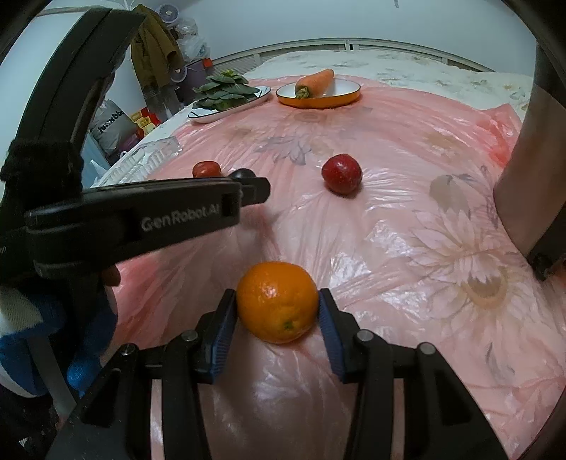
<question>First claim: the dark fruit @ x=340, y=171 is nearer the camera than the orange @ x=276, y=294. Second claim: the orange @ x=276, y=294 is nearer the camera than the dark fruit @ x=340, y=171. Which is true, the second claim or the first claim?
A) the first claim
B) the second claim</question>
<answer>B</answer>
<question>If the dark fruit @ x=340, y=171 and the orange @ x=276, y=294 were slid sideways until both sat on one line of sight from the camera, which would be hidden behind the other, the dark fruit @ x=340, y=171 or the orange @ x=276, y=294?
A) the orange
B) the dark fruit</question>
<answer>B</answer>
